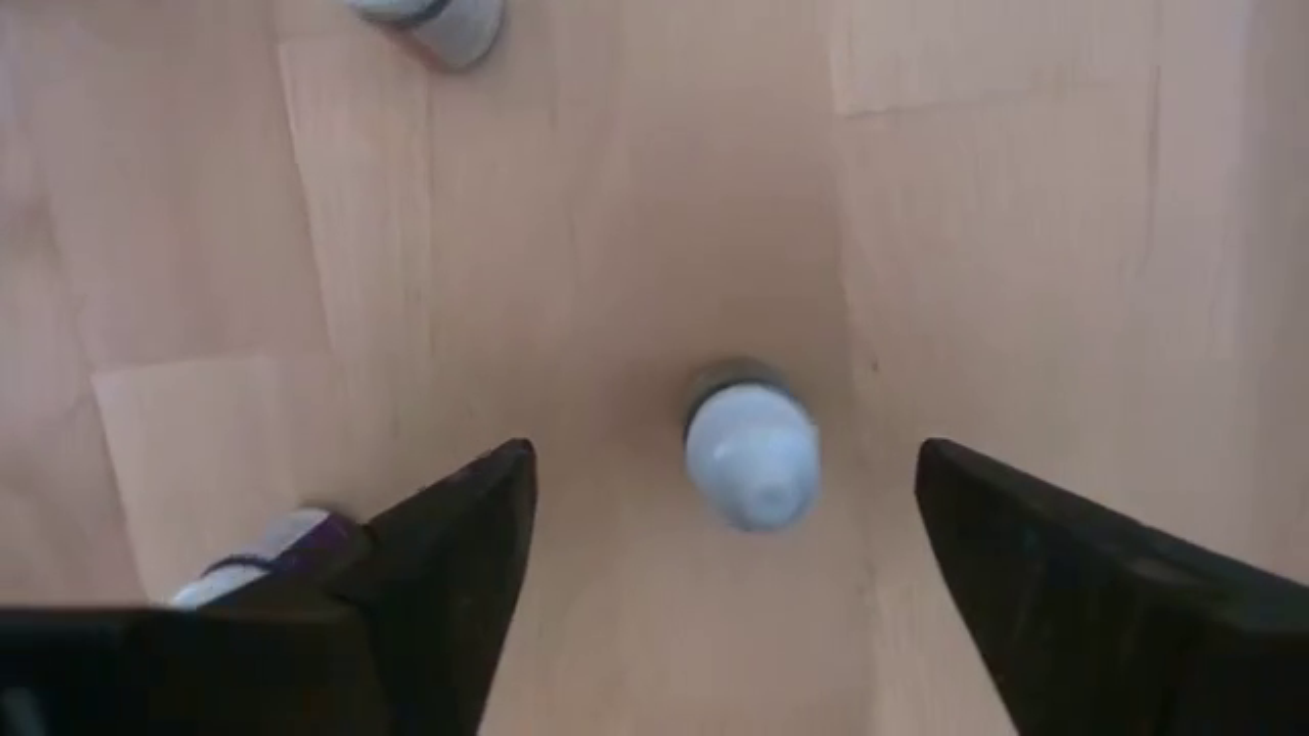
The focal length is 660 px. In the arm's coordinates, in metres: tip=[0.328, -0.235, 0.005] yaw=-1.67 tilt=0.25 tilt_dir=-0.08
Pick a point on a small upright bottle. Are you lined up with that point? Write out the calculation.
Small upright bottle: pixel (751, 450)
Spot straight below the gripper: (718, 481)
Error right in the picture ~ 0.002 m
Error up in the picture ~ 0.011 m
Picture right, in the arm's axes = (cos(yaw), sin(yaw)) = (cos(-1.67), sin(-1.67)) = (-0.099, -0.995)
Picture up, in the arm's axes = (-sin(yaw), cos(yaw)) = (0.995, -0.099)
Move = error right * picture right + error up * picture up = 0.002 * (-0.099, -0.995) + 0.011 * (0.995, -0.099) = (0.011, -0.003) m
Target = tip + move = (0.328, -0.235) + (0.011, -0.003) = (0.339, -0.238) m
Length of the move = sqrt(0.011**2 + (-0.003)**2) = 0.011 m
Lined up (within 0.02 m)? 0.011 < 0.02, so yes
